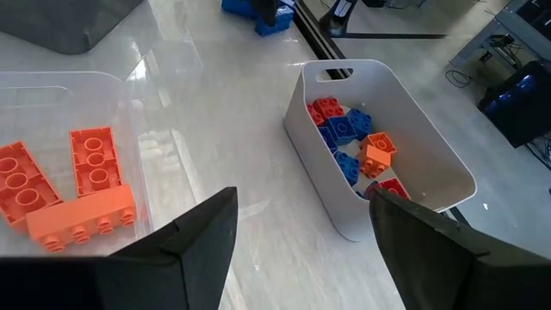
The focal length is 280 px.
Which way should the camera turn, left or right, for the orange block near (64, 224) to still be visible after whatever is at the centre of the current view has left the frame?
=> left
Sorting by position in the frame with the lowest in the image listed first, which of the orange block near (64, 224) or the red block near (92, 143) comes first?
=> the orange block
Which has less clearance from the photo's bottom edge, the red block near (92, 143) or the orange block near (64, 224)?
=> the orange block
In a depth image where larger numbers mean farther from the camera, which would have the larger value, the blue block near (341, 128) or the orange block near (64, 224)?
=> the blue block
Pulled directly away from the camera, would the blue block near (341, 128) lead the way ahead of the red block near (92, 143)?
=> yes
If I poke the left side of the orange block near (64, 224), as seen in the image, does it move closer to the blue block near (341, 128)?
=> yes
